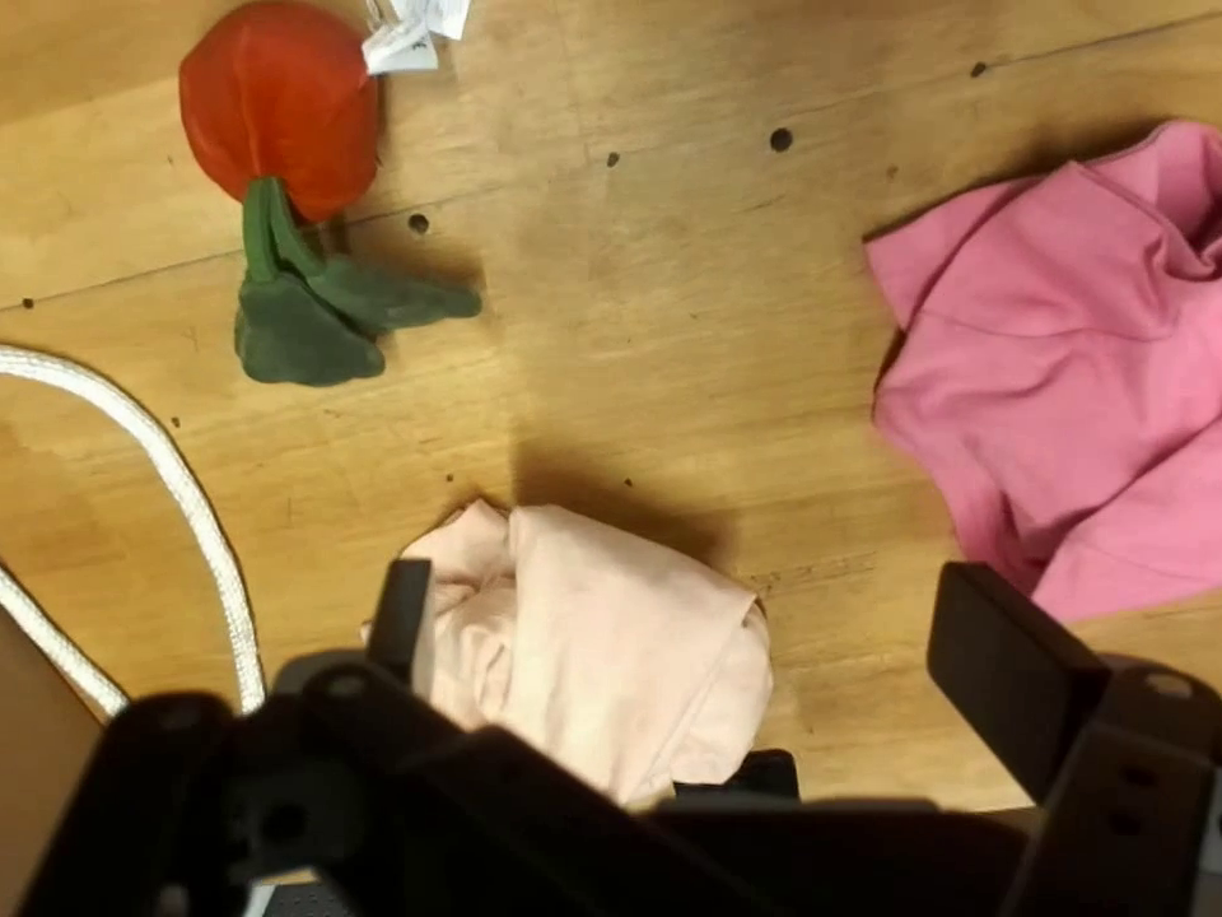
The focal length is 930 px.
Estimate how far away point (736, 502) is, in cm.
48.8
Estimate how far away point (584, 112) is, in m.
0.389
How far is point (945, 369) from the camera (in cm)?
41.7
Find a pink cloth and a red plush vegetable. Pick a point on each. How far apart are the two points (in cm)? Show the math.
Pink cloth: pixel (1097, 399), depth ~ 40.3 cm
Red plush vegetable: pixel (278, 87), depth ~ 32.5 cm
Difference in the image plane ~ 35.0 cm
Depth difference = 40.3 - 32.5 = 7.8 cm
Straight-line distance = sqrt(difference in the image plane**2 + depth difference**2) = sqrt(35.0**2 + 7.8**2) = 35.9 cm
